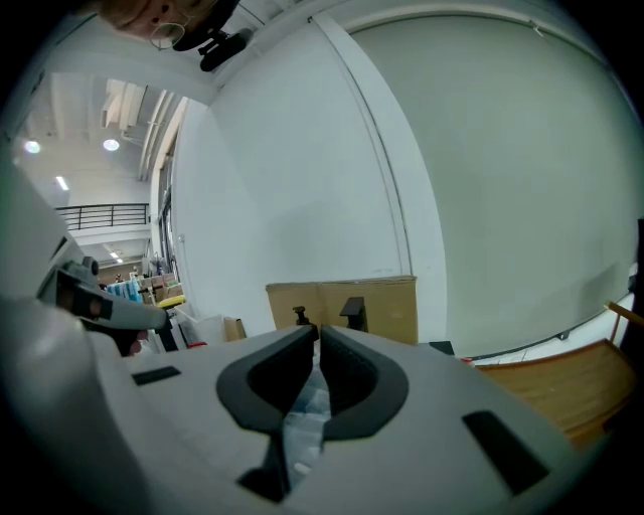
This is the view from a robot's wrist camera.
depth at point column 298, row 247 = 0.582 m
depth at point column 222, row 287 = 0.907 m
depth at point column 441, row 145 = 0.320 m
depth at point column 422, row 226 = 0.369 m
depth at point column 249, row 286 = 0.757 m
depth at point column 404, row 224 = 0.399 m
